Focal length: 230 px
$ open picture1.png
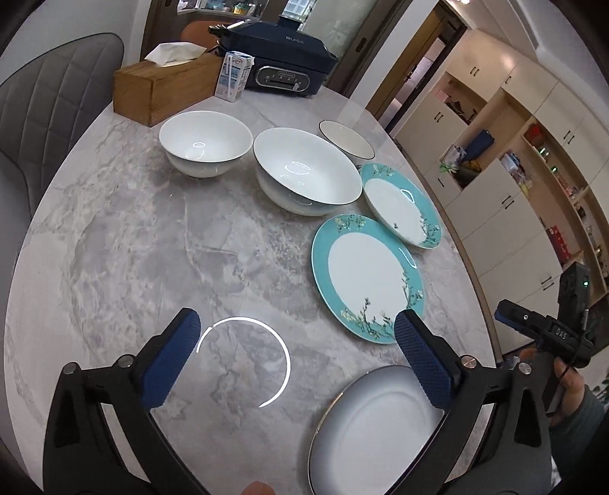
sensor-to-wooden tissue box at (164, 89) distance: 28 cm
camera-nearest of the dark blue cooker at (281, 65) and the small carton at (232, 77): the small carton
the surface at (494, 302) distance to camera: 166 cm
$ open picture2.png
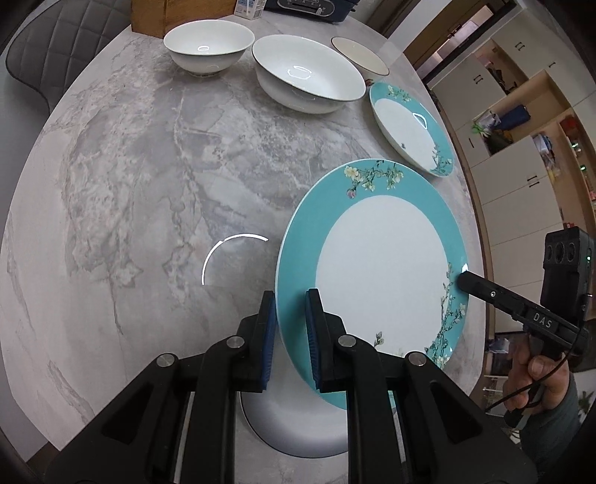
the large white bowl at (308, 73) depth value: 30 cm
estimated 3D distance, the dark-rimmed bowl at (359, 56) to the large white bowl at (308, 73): 12 cm
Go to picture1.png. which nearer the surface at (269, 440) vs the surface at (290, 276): the surface at (269, 440)
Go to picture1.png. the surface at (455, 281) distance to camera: 41 cm
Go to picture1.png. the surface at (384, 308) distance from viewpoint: 29 cm
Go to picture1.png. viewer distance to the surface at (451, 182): 215 cm
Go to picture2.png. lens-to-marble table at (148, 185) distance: 19 cm
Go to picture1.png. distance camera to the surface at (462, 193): 204 cm
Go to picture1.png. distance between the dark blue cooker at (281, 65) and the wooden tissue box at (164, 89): 30 cm
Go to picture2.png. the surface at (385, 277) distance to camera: 15 cm
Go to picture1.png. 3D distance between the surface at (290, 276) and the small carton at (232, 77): 42 cm
